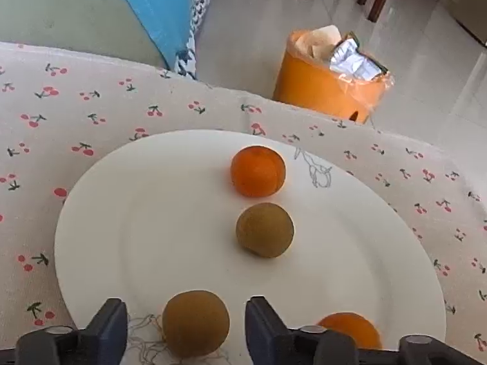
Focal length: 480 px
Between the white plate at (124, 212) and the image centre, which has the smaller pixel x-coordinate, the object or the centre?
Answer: the object
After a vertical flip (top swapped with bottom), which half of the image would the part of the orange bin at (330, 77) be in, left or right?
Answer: right
